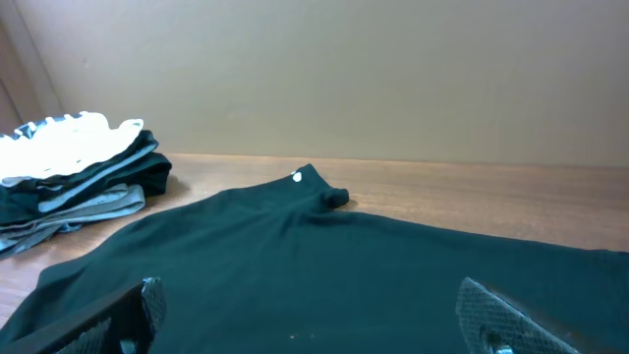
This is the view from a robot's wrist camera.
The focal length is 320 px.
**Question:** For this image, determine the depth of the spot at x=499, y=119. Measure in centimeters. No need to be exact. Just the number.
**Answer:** 52

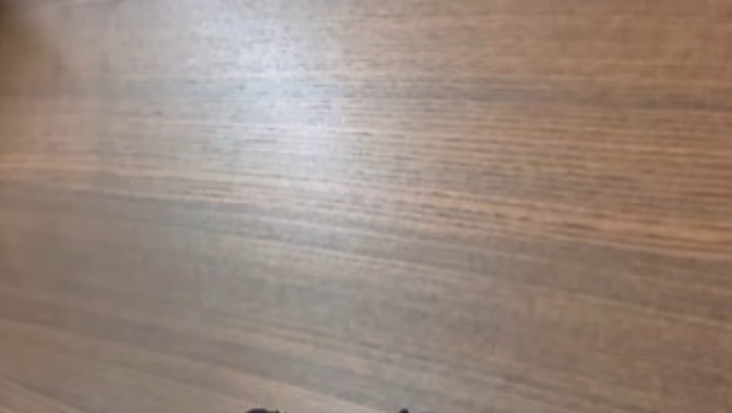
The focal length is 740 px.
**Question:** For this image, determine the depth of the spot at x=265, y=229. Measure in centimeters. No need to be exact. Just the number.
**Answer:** 34

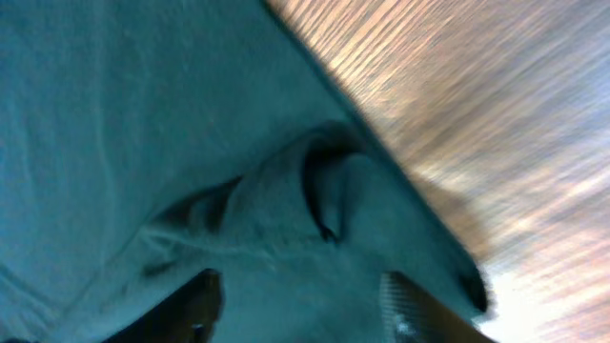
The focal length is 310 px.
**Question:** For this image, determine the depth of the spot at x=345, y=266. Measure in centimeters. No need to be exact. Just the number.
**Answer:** 14

